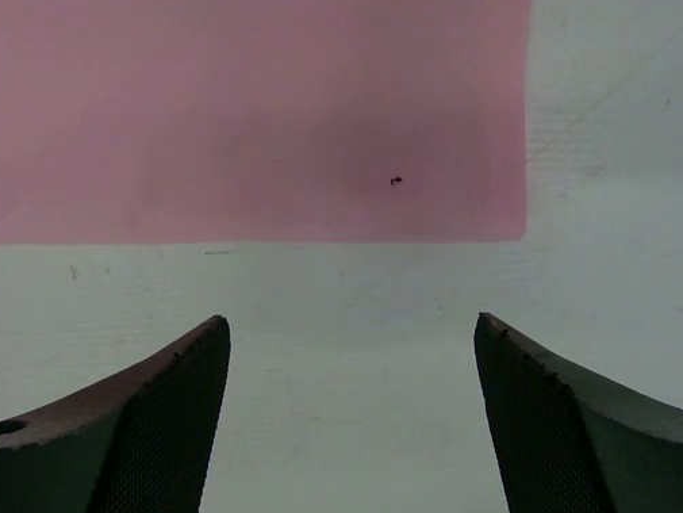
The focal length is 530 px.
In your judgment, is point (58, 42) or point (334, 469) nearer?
point (58, 42)

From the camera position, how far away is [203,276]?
22.3cm

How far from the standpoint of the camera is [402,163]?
0.194 m

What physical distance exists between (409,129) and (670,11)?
91 mm

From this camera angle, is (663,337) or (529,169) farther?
(663,337)

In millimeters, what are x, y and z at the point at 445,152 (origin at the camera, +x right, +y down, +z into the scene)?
(38, -38, 191)

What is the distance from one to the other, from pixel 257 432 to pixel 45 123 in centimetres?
16.6

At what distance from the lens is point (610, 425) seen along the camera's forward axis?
76 mm

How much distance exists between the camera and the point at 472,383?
243 mm

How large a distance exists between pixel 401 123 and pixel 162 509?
13.9 cm

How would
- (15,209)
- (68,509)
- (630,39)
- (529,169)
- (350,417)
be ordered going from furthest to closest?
(350,417) > (15,209) > (529,169) > (630,39) > (68,509)

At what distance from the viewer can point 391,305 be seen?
0.735 feet

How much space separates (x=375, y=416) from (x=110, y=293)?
0.133 metres

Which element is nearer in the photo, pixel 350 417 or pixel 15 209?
pixel 15 209

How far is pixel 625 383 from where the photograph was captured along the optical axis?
0.779 ft

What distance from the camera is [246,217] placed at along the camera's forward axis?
208 mm

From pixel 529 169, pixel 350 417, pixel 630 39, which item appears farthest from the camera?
pixel 350 417

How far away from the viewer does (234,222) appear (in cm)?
20.9

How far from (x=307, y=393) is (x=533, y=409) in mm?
159

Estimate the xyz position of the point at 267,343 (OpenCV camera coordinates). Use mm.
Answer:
(-33, 38, 238)

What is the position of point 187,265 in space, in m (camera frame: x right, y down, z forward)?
(-0.063, 0.004, 0.220)

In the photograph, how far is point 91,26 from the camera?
177mm

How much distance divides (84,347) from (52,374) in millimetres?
26
